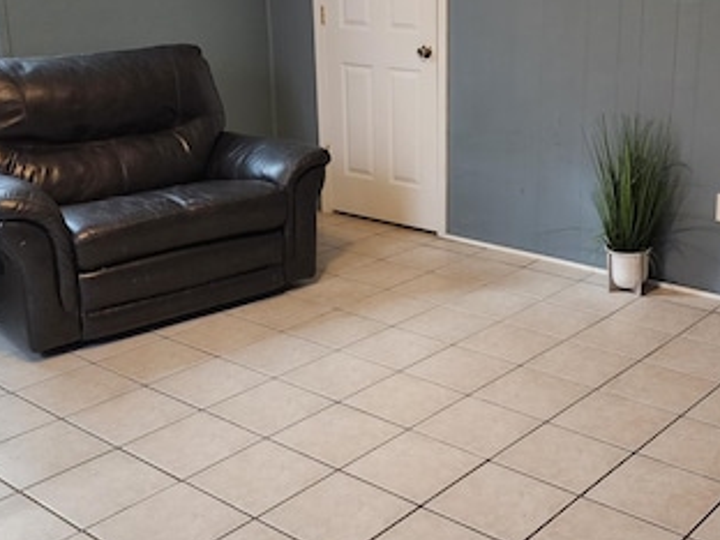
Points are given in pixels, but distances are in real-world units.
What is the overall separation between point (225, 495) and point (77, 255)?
122 cm

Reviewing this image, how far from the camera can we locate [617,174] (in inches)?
153

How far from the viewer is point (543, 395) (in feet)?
10.1

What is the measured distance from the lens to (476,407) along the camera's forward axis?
3.02 metres

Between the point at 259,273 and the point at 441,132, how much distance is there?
1252 mm

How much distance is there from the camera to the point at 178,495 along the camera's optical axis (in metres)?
2.61

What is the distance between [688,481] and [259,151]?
7.53 feet

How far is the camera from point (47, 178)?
384 centimetres

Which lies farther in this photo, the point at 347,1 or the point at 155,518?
the point at 347,1

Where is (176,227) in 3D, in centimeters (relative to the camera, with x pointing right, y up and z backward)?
(-68, 16, -363)

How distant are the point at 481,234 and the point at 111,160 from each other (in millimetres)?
1742

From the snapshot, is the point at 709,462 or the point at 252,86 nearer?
the point at 709,462

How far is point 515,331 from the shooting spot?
11.9 ft

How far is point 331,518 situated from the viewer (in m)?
2.47

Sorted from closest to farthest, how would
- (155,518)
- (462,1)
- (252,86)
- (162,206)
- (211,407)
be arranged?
(155,518), (211,407), (162,206), (462,1), (252,86)

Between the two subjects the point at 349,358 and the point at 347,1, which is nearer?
the point at 349,358

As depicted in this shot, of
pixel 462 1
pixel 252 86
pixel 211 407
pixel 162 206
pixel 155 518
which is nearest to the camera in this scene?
pixel 155 518

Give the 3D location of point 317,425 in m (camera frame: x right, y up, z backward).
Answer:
(-0.12, -0.46, -2.94)

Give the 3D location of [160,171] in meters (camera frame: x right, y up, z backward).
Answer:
(-0.85, 0.42, -4.15)

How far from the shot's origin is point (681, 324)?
3618 millimetres

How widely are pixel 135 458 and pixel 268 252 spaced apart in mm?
1314

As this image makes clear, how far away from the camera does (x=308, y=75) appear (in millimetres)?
5125

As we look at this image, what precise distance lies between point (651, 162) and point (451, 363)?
1287mm
